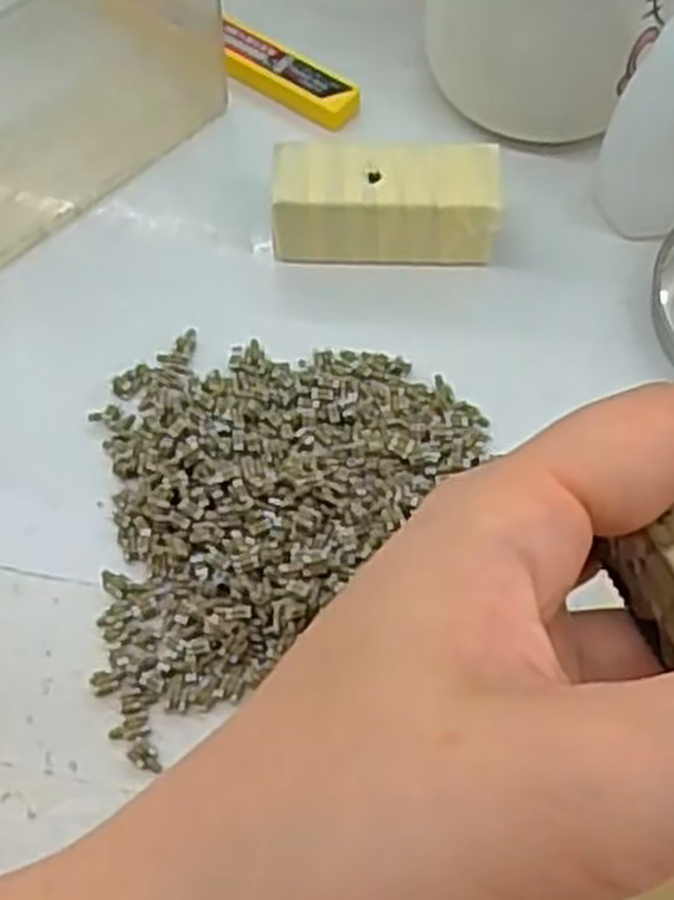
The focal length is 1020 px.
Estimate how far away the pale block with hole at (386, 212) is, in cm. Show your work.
Opposite edges: (271, 203), (503, 204)
Real span ~ 6.8 cm
Span in the image = sqrt((503 - 271)**2 + (204 - 203)**2) = 232 px
Distance from the camera = focal length * real span / span in the image = 1020 * 6.8 / 232 = 29.9 cm
